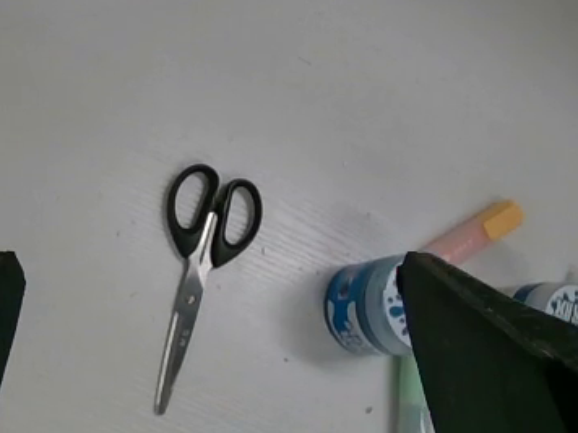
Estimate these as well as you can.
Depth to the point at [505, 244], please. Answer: 52.0 centimeters
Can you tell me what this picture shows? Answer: A pair of scissors lies on a pale surface near blue-and-white cylindrical containers and some marker-like sticks, with dark gripper parts at the edges.
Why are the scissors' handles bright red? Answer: They aren't red; they're black.
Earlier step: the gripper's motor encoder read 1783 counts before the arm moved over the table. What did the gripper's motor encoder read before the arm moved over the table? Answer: It read 1783 counts.
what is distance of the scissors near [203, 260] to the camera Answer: 40.3 centimeters
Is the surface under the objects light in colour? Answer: Yes, the surface is a pale whitish grey.
